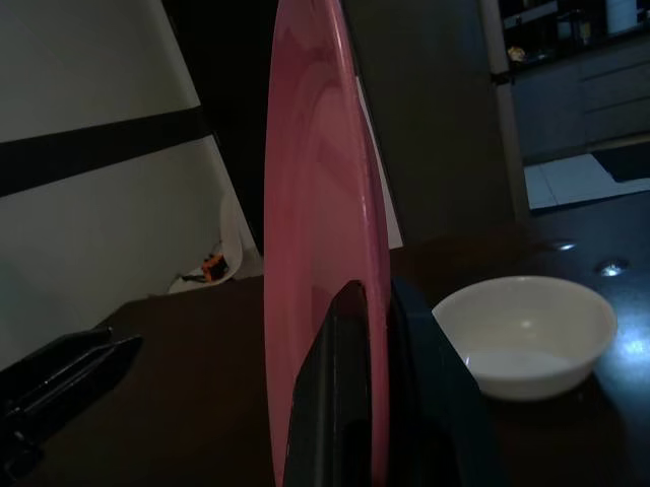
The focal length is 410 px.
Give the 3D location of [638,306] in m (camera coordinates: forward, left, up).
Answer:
(0.389, -0.298, -0.065)

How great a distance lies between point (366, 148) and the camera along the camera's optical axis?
0.073 m

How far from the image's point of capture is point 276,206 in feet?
0.680

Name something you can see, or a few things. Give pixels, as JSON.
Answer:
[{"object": "white bowl", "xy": [523, 335]}]

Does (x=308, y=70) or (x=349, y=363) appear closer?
(x=349, y=363)

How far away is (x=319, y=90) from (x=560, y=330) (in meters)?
0.333

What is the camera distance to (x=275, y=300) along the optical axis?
0.690 feet

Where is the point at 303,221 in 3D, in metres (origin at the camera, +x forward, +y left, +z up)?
(0.187, 0.010, 0.008)

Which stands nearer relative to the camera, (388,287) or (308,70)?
(388,287)

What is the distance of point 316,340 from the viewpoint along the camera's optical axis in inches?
3.15

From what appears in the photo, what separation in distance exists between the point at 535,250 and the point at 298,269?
0.485 metres

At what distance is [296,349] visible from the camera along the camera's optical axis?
0.638 ft

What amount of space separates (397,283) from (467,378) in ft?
0.086

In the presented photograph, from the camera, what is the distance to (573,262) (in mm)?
506

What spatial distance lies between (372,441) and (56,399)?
0.834 ft

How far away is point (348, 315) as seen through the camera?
0.082m

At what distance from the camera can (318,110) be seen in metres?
0.157

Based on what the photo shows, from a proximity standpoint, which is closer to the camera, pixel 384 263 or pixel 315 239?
pixel 384 263
